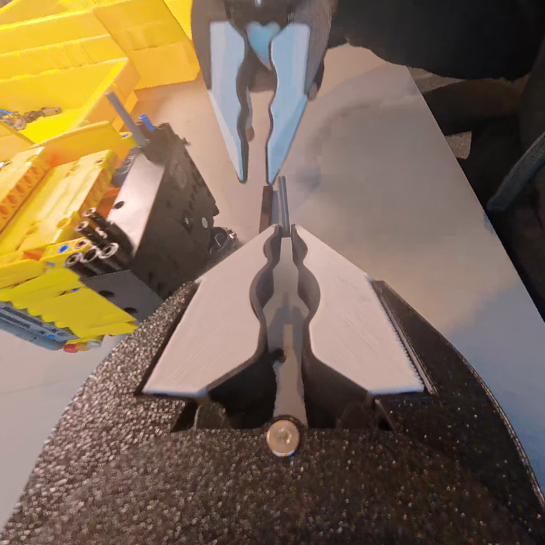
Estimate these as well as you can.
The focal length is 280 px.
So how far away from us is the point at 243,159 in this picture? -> 20.6cm
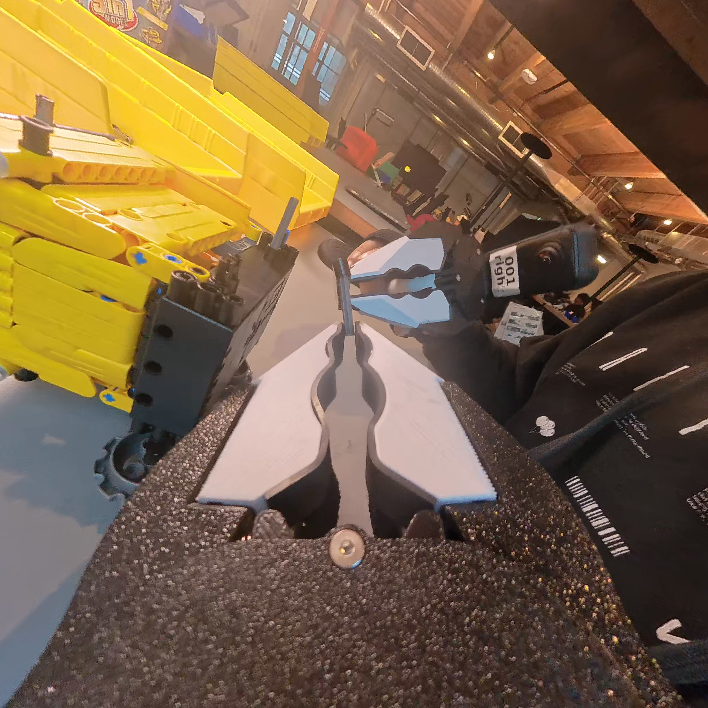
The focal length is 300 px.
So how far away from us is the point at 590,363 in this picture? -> 26.9cm
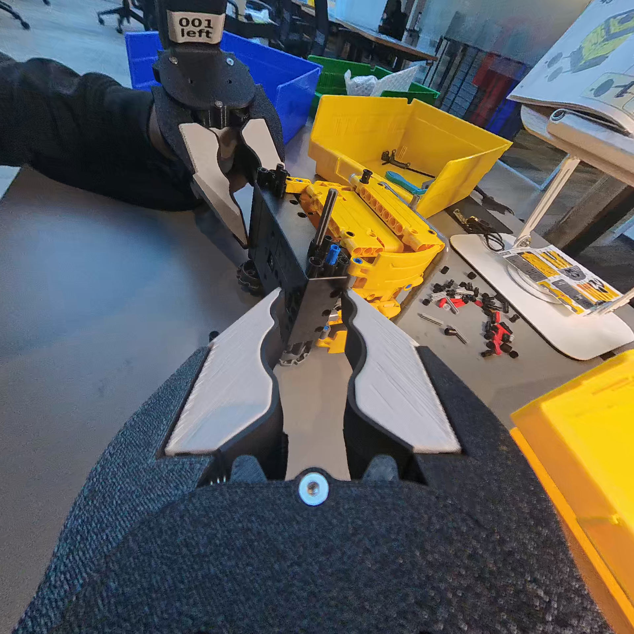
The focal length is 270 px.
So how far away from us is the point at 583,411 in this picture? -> 22.8cm
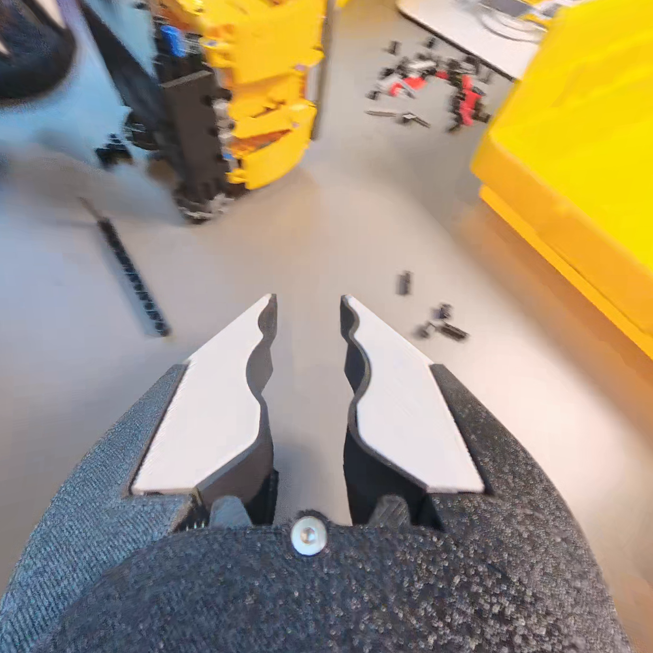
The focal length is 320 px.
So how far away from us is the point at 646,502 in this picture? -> 16.4cm
